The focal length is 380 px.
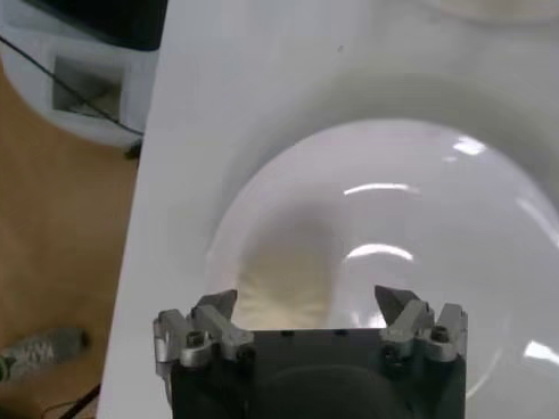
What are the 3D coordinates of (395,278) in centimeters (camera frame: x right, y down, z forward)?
(10.4, 6.1, 32.8)

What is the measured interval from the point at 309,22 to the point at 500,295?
29.5 centimetres

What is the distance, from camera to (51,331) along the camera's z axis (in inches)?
46.18

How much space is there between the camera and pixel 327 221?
1.084ft

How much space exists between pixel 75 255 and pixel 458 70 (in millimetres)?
1178

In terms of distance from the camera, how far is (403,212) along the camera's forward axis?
12.76 inches

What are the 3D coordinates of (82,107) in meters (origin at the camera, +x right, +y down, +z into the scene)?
(-0.490, -0.253, 0.959)

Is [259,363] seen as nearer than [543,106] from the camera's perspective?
Yes

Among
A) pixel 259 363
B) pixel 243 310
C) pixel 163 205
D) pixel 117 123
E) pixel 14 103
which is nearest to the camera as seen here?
pixel 259 363

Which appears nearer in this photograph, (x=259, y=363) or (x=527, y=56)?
(x=259, y=363)

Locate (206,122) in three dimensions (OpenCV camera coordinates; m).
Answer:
(-0.066, -0.079, 0.345)

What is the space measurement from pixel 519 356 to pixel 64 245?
1.219m

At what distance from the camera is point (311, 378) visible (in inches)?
5.27

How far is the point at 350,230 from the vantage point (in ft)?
1.082

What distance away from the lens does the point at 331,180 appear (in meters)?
0.323

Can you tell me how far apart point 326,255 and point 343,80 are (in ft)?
0.514

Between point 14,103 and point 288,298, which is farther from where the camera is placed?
point 14,103

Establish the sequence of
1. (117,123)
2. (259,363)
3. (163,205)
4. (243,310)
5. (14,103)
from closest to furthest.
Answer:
(259,363)
(243,310)
(163,205)
(117,123)
(14,103)

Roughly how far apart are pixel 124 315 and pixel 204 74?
234mm

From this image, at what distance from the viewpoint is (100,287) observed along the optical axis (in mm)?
1163

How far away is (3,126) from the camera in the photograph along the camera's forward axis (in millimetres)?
1175

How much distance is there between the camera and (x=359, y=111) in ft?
1.091
